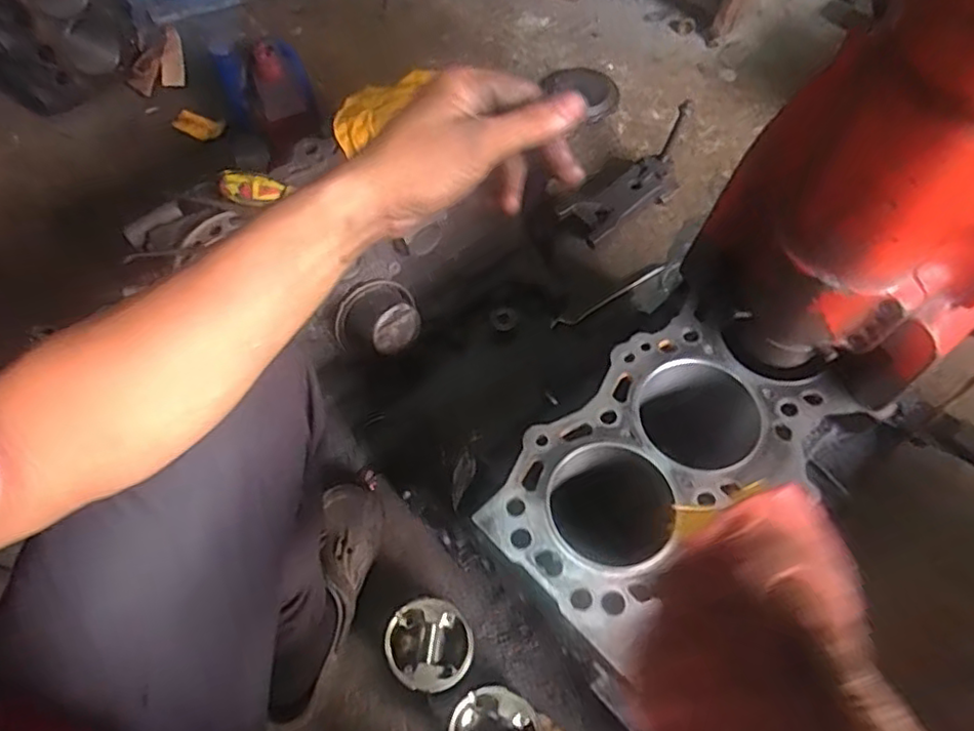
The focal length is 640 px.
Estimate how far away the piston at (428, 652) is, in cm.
69.5
